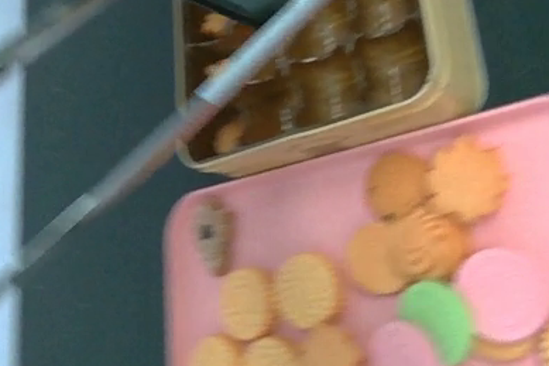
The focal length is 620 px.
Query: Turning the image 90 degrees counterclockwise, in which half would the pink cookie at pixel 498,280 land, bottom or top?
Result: top
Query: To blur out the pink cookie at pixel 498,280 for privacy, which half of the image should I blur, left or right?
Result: right
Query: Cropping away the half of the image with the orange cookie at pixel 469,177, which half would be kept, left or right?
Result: left
